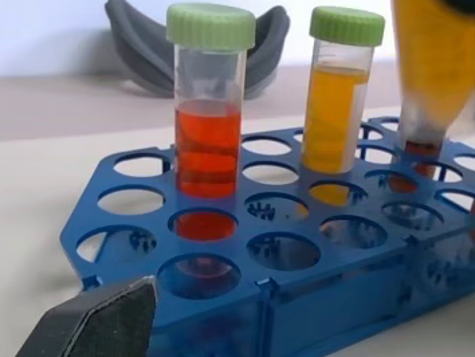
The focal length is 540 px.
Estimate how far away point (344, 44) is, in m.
0.235
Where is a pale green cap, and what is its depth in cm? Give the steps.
Pixel: (201, 26)
Opposite edges: (167, 26), (255, 26)
Apparent span = 255 - 167 = 88 px
Physical span ≈ 3.3 cm
Depth = focal length · physical span / apparent span = 540 · 3.3 / 88 = 20.2 cm
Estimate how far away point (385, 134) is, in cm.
32.9
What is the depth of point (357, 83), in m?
0.248
